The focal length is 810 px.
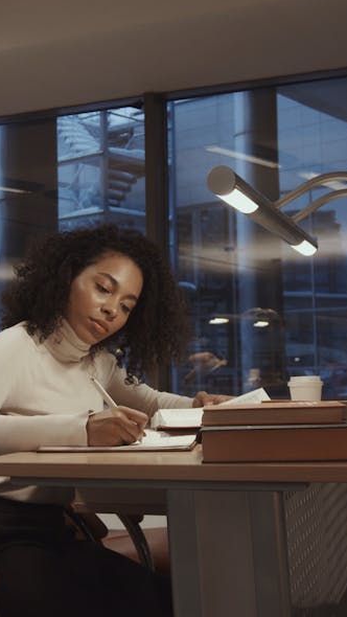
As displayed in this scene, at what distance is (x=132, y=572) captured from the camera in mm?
1430

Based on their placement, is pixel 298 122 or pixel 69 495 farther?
pixel 298 122

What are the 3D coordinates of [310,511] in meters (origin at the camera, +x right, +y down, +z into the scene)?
(0.27, 0.40, 1.61)

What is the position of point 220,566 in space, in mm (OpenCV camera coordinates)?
(61, 341, 1087)

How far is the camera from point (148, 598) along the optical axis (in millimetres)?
1374

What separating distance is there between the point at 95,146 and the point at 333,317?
1446 mm

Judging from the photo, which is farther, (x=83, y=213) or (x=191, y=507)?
(x=83, y=213)

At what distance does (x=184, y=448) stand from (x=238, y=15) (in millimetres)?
2257

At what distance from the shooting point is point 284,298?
3.59 metres

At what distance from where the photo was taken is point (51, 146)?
160 inches

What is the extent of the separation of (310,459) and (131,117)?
10.1 ft

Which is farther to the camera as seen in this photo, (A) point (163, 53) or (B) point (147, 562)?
(A) point (163, 53)

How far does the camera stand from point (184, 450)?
1279 millimetres

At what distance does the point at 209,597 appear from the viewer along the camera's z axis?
1.09 meters

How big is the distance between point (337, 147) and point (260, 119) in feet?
1.26

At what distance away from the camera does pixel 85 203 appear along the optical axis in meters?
3.95

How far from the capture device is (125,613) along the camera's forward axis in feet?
4.34

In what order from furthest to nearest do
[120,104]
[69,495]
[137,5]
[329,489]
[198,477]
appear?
[120,104], [137,5], [329,489], [69,495], [198,477]

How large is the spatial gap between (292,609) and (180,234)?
270cm

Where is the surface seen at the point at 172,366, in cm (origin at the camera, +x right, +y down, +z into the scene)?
(0, 27, 371)

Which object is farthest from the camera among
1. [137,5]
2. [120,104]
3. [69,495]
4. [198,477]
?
[120,104]

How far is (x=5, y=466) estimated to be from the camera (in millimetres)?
1154

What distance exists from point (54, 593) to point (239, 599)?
40 cm
